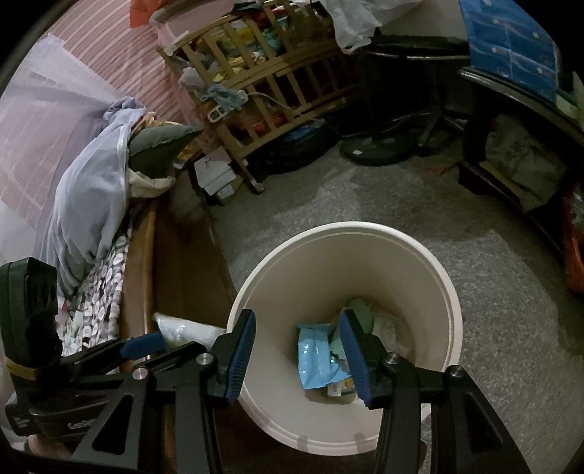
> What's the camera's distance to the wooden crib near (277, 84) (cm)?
About 72.3 cm.
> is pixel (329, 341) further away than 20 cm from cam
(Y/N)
Y.
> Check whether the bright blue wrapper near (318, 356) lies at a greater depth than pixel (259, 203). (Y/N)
N.
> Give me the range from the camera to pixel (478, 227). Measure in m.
About 0.532 m.
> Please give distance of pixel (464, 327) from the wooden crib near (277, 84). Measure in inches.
About 41.8 in.
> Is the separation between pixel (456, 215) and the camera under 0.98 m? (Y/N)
Y.
